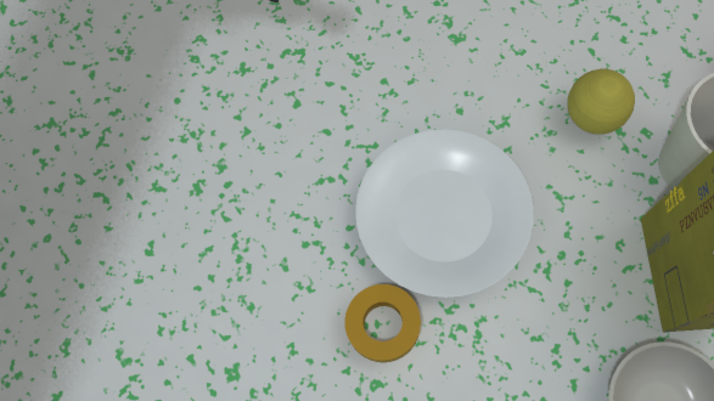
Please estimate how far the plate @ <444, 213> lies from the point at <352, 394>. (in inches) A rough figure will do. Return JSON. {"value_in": 7}
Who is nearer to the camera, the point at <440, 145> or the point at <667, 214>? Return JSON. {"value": "point at <667, 214>"}
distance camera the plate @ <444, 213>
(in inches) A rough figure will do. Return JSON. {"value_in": 23}
